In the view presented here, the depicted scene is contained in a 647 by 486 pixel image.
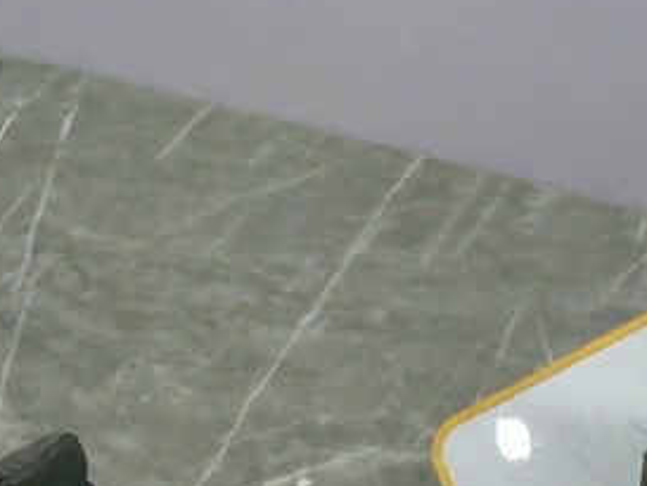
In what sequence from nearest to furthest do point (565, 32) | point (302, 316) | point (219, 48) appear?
1. point (565, 32)
2. point (302, 316)
3. point (219, 48)

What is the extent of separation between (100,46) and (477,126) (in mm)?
262

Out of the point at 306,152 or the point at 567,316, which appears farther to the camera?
the point at 306,152

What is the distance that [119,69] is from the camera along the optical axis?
675 mm

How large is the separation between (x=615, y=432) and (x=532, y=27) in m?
0.24

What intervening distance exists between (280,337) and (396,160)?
0.529ft

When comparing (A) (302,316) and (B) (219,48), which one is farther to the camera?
(B) (219,48)

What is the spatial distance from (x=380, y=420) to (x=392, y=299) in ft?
0.28

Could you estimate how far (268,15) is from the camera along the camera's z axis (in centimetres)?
59.6

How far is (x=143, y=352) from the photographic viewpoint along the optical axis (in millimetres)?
558

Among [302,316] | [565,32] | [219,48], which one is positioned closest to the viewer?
[565,32]

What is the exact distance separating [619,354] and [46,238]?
0.36 metres

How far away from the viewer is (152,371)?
0.55m

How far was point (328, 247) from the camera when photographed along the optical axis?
60.7 centimetres

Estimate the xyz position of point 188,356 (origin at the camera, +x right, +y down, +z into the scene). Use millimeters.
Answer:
(-80, 68, 557)

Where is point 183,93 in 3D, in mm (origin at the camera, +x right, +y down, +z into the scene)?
(-97, -103, 677)

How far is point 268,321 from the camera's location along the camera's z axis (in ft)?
1.88

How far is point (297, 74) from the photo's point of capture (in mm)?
629

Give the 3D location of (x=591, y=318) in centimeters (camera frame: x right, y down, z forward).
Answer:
(17.1, 4.8, 58.4)

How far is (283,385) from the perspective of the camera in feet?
1.80

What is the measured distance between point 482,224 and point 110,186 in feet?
0.81

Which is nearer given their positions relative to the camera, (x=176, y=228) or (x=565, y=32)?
(x=565, y=32)

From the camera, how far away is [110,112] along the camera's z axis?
0.66 m
